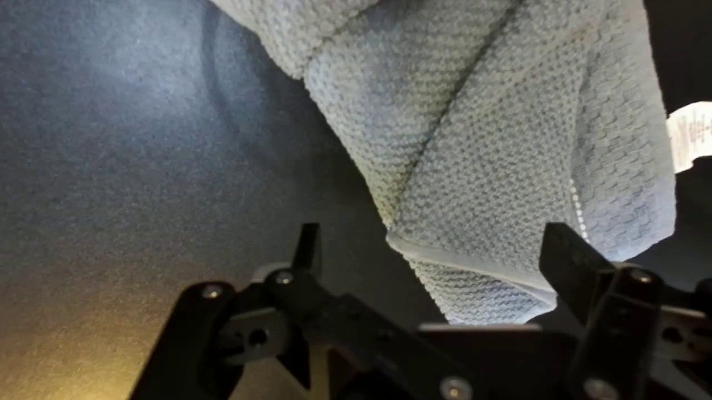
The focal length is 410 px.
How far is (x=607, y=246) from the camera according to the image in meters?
0.246

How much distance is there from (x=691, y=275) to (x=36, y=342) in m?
0.408

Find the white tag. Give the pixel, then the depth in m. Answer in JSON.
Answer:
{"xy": [689, 135], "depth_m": 0.233}

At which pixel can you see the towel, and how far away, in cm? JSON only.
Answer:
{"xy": [489, 138], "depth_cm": 18.3}

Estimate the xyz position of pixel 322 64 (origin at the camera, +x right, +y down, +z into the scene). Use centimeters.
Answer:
(-1.4, -5.5, 16.3)

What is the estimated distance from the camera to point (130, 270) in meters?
0.218

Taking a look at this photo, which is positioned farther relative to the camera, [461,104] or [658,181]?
[658,181]

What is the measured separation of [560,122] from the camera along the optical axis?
0.192 meters

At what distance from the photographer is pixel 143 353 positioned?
0.239 meters

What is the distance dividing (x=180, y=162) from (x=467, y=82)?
0.454 feet

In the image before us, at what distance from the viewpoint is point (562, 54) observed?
180 mm

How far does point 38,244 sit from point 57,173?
42 millimetres

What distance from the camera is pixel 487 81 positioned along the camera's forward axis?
17.0 cm

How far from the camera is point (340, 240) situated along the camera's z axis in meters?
0.229

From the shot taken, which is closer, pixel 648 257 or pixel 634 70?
pixel 634 70

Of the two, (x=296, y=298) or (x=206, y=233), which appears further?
(x=206, y=233)

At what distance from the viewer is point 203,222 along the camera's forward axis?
0.213m

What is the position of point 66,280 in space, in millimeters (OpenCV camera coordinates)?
(-153, 41, 214)
